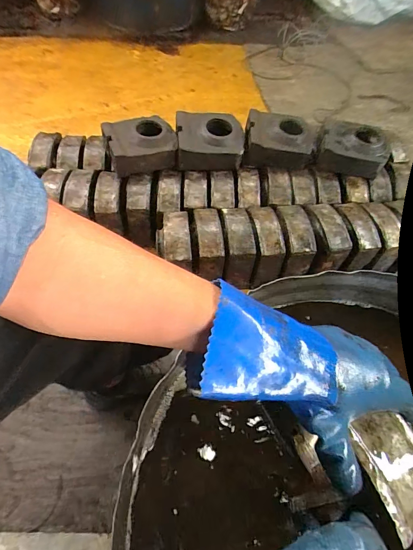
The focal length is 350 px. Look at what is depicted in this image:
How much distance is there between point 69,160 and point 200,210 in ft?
1.454

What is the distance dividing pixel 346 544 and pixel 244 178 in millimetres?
855

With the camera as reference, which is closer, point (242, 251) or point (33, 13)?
point (242, 251)

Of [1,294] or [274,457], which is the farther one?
[274,457]

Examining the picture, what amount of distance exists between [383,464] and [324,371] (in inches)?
4.62

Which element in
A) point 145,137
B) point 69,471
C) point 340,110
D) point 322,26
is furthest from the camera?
point 322,26

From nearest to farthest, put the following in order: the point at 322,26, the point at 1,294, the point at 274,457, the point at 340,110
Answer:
the point at 1,294 < the point at 274,457 < the point at 340,110 < the point at 322,26

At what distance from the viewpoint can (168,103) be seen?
1574 millimetres

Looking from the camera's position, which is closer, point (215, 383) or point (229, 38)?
point (215, 383)

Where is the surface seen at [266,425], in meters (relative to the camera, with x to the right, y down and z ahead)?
(0.079, 0.199, 0.458)

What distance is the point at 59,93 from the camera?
154.8 cm

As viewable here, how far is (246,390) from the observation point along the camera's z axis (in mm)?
262

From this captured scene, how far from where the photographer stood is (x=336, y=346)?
0.312 metres

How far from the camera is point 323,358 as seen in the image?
296mm

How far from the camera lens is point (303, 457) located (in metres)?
0.425

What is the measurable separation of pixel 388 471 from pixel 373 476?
1.26 inches

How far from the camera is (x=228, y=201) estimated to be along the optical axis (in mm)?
936

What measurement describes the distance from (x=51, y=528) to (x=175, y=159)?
878 mm

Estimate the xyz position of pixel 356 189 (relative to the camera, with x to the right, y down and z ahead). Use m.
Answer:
(0.430, -0.246, 0.990)

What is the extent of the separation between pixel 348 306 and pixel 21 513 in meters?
0.708

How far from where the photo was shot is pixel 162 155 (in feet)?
3.111

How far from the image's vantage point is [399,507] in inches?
11.71

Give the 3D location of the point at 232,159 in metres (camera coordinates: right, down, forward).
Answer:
(0.072, -0.321, 0.964)
